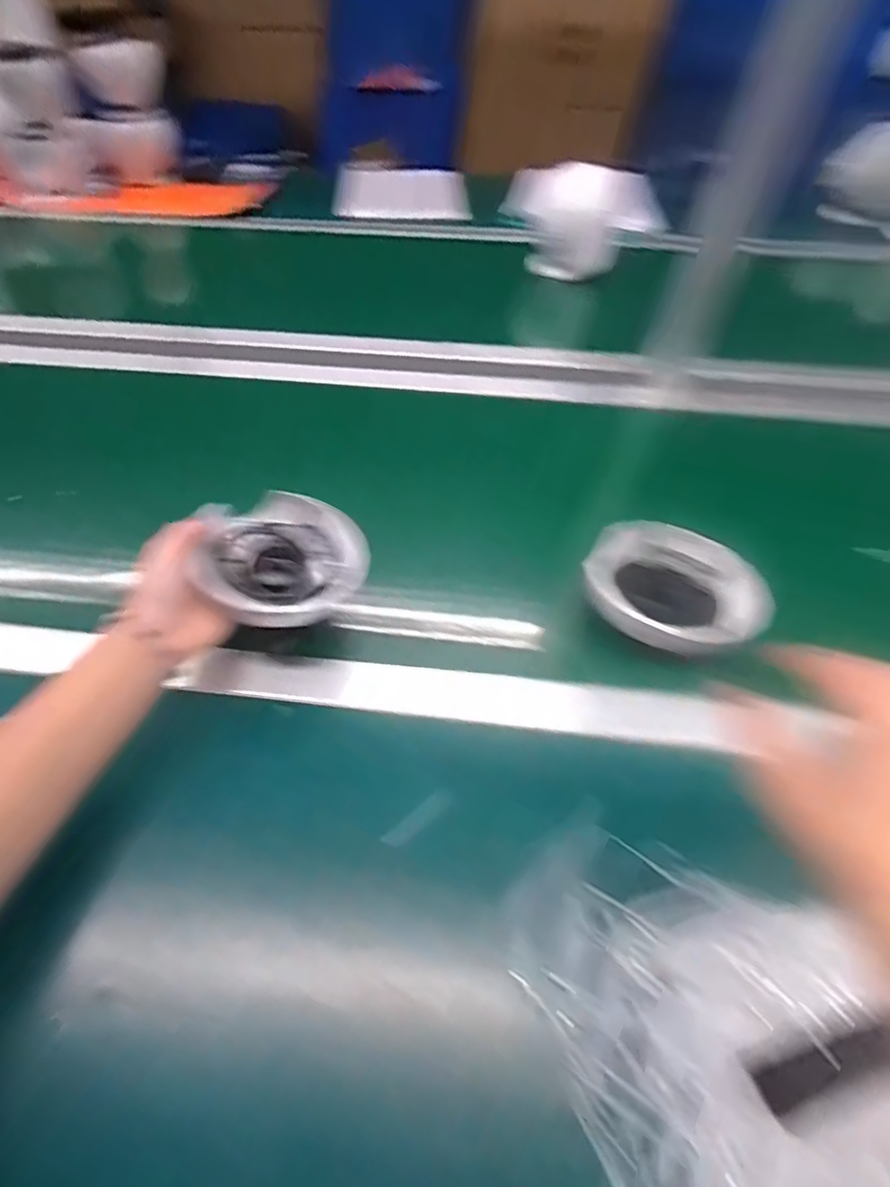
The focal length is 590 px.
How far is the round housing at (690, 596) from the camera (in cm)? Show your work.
Endpoints: (588, 553), (766, 630)
Actual size ≈ 15.1 cm
Apparent size = √((766 − 588)² + (630 − 553)²) = 194 px
Depth = focal length × actual size / apparent size = 590 × 15.1 / 194 = 45.9 cm
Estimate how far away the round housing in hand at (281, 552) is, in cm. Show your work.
Endpoints: (192, 560), (370, 560)
Actual size ≈ 13.2 cm
Apparent size = 370 − 192 = 178 px
Depth = focal length × actual size / apparent size = 590 × 13.2 / 178 = 43.8 cm
